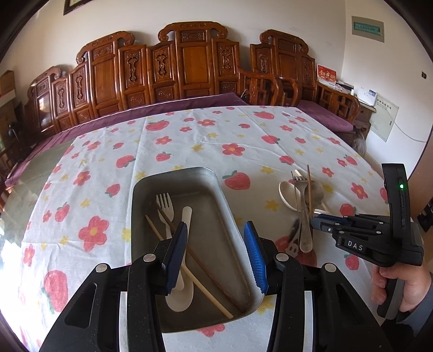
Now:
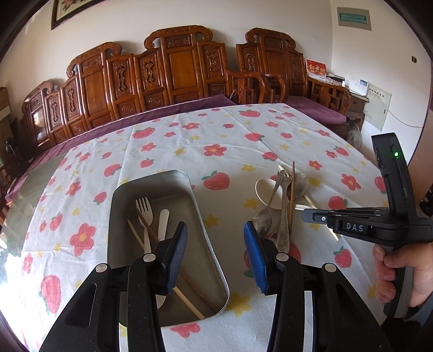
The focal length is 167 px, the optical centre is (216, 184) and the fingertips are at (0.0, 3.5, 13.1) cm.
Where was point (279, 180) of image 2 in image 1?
[294, 183]
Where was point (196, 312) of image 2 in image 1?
[224, 311]
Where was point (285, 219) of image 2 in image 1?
[306, 221]
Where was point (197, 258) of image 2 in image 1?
[222, 257]
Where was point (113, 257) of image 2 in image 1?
[135, 254]
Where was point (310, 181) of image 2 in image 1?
[324, 187]
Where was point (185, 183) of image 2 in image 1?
[210, 181]
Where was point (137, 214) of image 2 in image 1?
[157, 210]
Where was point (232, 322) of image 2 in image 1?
[255, 319]
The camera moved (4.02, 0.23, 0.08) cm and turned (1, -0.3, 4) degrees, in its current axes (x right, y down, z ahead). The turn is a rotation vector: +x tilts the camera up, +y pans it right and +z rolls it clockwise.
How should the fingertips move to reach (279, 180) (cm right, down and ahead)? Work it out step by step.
In image 1: (294, 183)
Lens distortion: too large to triangulate
Depth by eye ≈ 26.9 cm
Right of the camera ≈ 10.8 cm
Down from the camera ≈ -0.6 cm
From the fingertips = (right, down, depth) - fingertips = (10.8, -0.6, 26.9) - (0.0, 3.5, 13.1) = (10.8, -4.1, 13.8) cm
Between the fingers? no
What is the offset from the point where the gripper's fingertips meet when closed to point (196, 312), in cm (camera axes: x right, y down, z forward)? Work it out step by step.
In image 1: (224, 311)
Lens distortion: too large to triangulate
Depth by eye ≈ 13.6 cm
Right of the camera ≈ -2.1 cm
Down from the camera ≈ 13.5 cm
From the fingertips = (right, down, depth) - fingertips = (-2.1, 13.5, 13.6) - (0.0, 3.5, 13.1) = (-2.1, 10.0, 0.5) cm
Between the fingers? no
